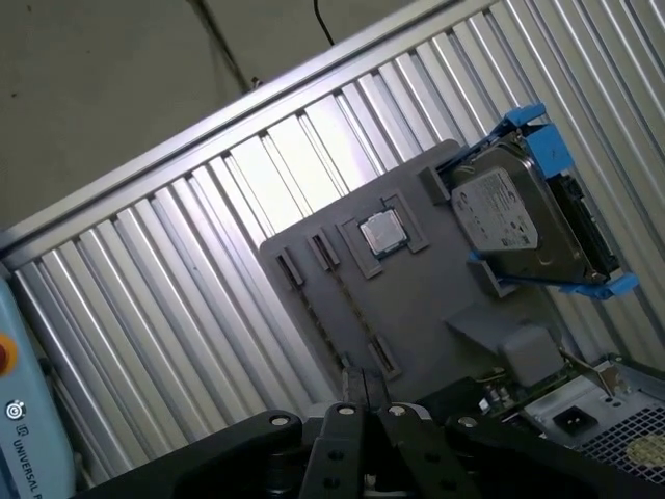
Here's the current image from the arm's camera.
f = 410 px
Input: Which one is closer to the lens, point (594, 443) or point (180, 291), in this image?
Output: Point (594, 443) sits closer.
Input: Which is closer to where the photo was taken from, point (417, 440) or point (235, 300)?
Output: Point (417, 440) is nearer the lens.
Input: Give me the depth of point (14, 430).
Output: 13.3 inches, roughly.
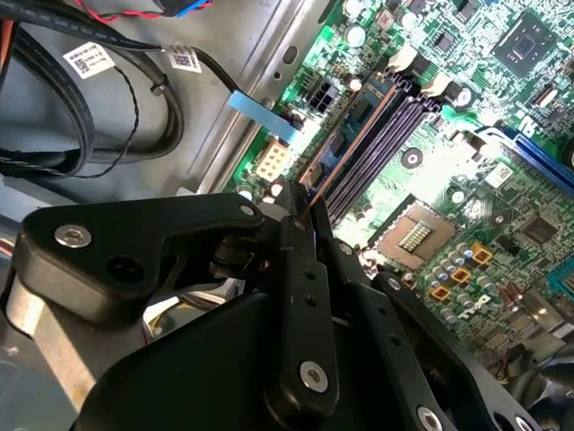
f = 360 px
Input: Which one is closer to the lens, point (335, 259) or point (425, 250), in this image?
Output: Point (335, 259) sits closer.
Input: Which is closer to where the photo was taken from, point (223, 168) or point (71, 157)?
Output: Point (71, 157) is nearer the lens.
Input: Give me the depth of point (371, 324).
Output: 3.3 inches, roughly.
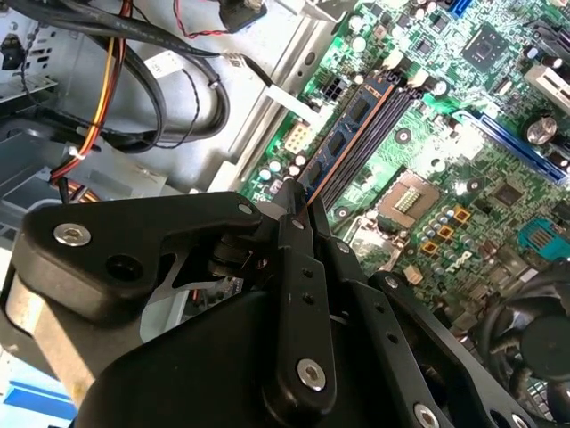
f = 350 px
Input: Which one is closer to the lens, point (278, 31) or point (466, 308), in this image?
Output: Point (278, 31) sits closer.
Input: Which is closer to where the photo was taken from, point (64, 265) or point (394, 308)?
Output: Point (64, 265) is nearer the lens.
Input: Give me the depth of point (192, 38).
Output: 9.2 inches, roughly.
